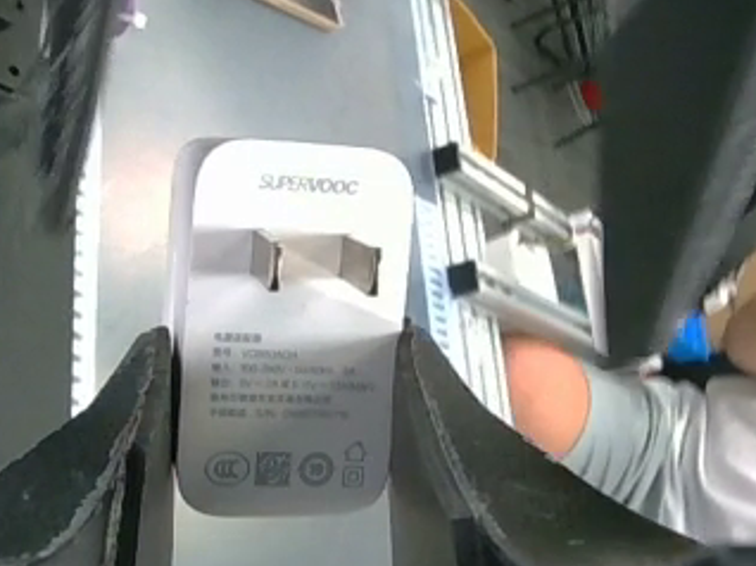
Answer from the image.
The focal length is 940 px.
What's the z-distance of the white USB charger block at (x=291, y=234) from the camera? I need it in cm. Somewhere near 13.1 centimeters.
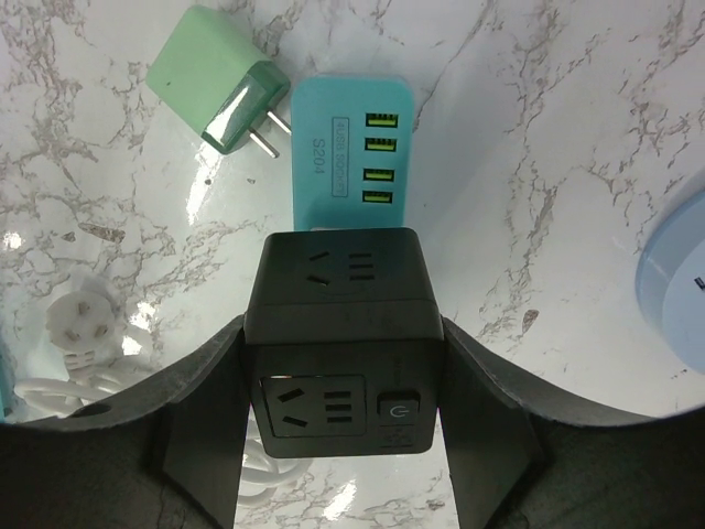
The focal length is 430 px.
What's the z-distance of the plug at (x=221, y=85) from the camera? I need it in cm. Somewhere near 17.1 centimeters.
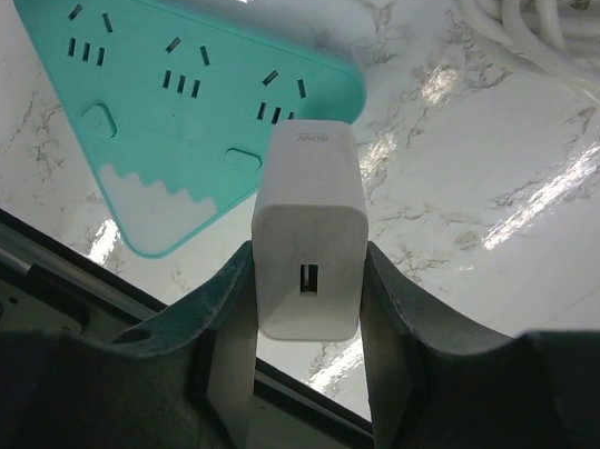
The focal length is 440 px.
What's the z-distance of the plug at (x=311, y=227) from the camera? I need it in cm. Somewhere near 11.8 centimeters.
